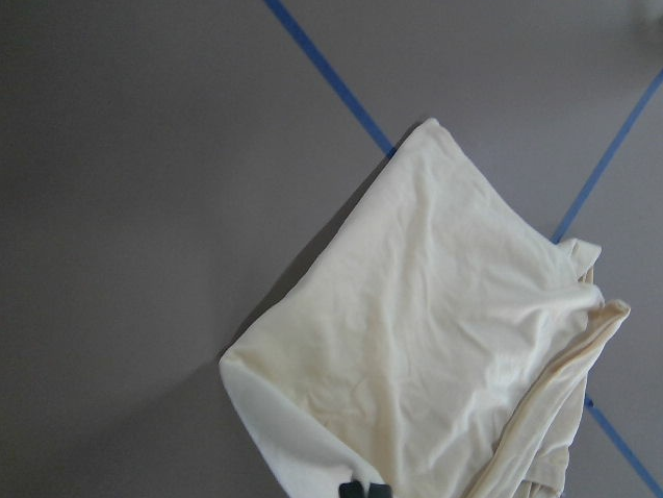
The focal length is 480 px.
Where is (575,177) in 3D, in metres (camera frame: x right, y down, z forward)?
(0.227, -0.066, 0.451)

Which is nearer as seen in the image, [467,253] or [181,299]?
[181,299]

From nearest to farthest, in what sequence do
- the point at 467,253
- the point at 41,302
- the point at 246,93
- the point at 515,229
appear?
the point at 41,302
the point at 246,93
the point at 467,253
the point at 515,229

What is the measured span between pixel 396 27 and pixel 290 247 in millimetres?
193

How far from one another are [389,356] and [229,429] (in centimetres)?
11.6

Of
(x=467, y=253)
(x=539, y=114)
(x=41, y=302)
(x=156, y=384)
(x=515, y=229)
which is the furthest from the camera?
(x=539, y=114)

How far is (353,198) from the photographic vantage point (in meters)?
0.343

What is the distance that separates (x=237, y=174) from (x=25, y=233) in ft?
0.397

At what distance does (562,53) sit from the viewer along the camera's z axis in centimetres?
45.8

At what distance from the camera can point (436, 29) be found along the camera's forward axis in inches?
15.40

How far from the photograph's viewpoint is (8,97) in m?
0.255

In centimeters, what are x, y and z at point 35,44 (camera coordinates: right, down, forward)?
(-16.1, -11.1, 26.3)

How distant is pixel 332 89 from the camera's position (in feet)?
1.125

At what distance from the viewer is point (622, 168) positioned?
0.486 metres

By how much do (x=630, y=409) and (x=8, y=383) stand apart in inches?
19.97

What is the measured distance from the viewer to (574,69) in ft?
1.523

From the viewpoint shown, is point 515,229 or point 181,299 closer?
point 181,299

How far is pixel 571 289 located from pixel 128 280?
0.356m

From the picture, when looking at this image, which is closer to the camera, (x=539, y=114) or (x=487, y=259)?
(x=487, y=259)

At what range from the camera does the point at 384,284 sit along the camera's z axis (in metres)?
0.341

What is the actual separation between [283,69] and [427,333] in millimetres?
212

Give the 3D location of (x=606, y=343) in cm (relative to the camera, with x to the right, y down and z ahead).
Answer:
(25.8, 8.8, 45.3)

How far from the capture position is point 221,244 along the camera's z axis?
0.979ft
